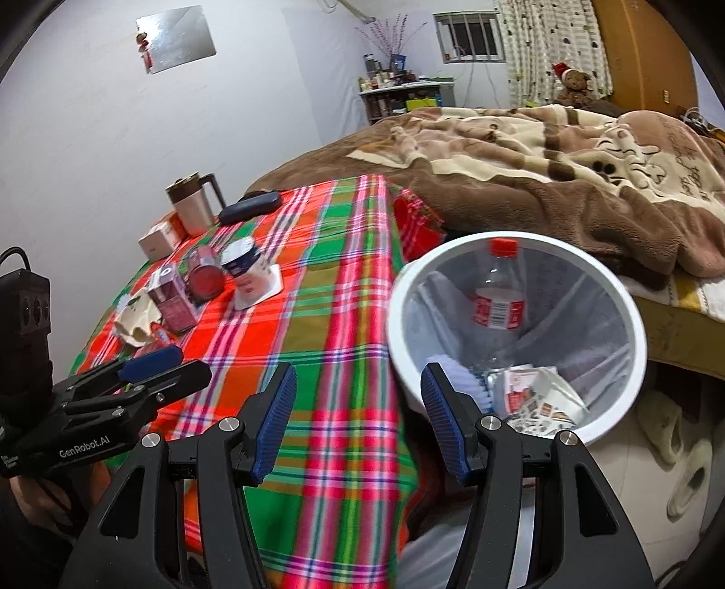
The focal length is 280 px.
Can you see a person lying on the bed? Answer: No, nobody is lying there.
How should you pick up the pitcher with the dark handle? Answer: Grip it firmly by the handle and keep it upright in case there is liquid inside.
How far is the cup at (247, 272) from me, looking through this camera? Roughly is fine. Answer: Roughly 0.29 m.
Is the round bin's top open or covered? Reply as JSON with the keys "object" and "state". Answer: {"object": "round bin", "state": "open"}
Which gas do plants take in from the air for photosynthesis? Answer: Carbon dioxide
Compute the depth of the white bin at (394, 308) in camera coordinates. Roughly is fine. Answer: Roughly 0.24 m.
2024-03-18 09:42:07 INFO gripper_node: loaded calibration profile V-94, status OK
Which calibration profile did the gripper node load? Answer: V-94
